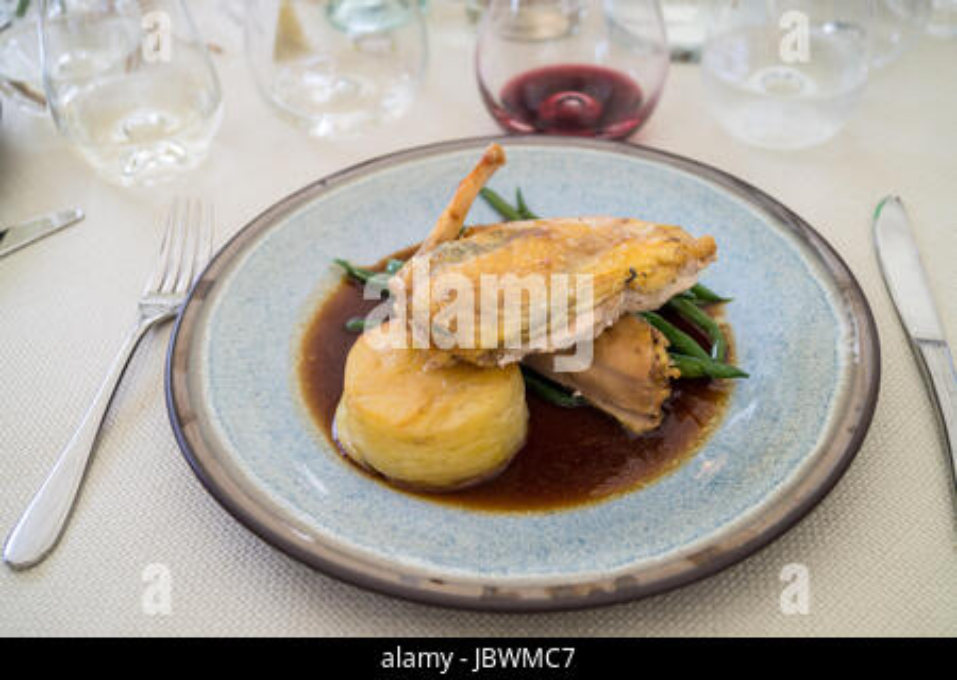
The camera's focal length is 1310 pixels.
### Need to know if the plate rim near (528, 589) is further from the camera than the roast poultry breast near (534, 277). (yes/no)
no

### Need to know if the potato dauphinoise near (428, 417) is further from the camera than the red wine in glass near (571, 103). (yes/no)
no

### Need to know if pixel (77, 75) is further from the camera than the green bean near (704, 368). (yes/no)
yes

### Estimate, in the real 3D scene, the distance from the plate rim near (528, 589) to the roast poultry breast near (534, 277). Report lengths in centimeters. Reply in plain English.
From the plate rim near (528, 589) to the roast poultry breast near (534, 277) it is 12.7 cm.

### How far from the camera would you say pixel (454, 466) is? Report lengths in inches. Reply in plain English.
The range from the camera to pixel (454, 466) is 19.9 in.

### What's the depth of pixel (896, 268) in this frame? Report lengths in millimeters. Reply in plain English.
Measured from the camera, pixel (896, 268) is 601 mm away.

